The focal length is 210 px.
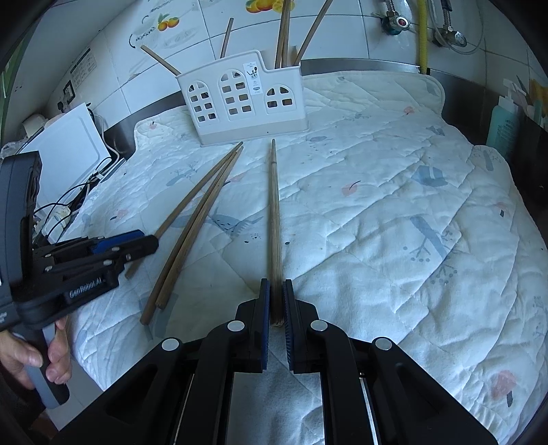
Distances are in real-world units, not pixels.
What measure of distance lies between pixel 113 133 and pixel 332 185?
2.426 ft

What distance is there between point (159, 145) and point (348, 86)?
45.1 cm

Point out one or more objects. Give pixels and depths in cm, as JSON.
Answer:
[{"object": "separate chopstick", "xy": [274, 212], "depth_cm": 17.4}]

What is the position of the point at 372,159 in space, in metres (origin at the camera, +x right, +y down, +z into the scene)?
(0.112, -0.082, 0.208)

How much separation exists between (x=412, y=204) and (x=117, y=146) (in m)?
0.82

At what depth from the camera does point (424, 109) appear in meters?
0.30

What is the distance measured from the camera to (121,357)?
0.346 ft

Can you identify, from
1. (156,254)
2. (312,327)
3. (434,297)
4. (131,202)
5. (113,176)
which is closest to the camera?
(312,327)

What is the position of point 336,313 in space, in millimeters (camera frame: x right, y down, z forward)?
(36, 46, 109)

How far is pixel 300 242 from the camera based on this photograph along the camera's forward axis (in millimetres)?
150

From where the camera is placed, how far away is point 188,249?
0.17m

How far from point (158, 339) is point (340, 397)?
125 mm

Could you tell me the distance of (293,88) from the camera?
247 millimetres

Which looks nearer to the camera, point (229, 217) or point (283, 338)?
point (283, 338)

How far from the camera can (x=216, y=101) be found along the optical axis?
0.27 m

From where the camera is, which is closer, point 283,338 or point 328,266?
point 283,338

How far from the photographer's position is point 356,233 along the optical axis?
0.14 m

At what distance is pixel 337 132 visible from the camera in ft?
0.90
